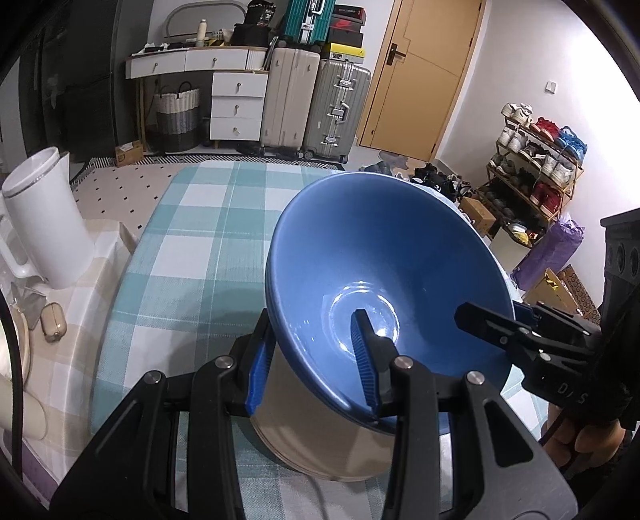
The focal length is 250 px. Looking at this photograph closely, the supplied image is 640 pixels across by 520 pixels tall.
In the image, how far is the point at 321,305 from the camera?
0.577ft

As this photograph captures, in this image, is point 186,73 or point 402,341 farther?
point 186,73

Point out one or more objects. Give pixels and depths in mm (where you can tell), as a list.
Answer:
- table [199,249]: 440 mm
- beige plate [320,444]
- bowl [383,288]: 206 mm
- jug [44,215]

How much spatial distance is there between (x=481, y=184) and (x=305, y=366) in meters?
3.014

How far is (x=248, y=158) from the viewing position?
1.930 meters

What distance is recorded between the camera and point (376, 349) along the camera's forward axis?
0.309ft

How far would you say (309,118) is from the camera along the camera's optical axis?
1920mm

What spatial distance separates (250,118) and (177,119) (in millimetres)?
663

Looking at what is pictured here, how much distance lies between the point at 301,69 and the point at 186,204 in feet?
5.694

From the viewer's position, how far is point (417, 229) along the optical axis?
21.0cm

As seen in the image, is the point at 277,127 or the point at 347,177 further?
the point at 277,127

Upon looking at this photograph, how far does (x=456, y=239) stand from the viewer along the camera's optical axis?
0.660 ft

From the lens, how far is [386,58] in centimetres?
201.0

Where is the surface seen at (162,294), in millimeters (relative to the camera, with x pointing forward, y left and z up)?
(347, 257, -75)

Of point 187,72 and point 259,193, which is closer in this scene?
point 259,193

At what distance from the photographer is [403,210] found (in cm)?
20.6

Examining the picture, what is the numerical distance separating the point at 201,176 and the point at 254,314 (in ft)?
1.522

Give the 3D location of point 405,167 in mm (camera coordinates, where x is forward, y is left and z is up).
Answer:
(2619, -1062, 981)
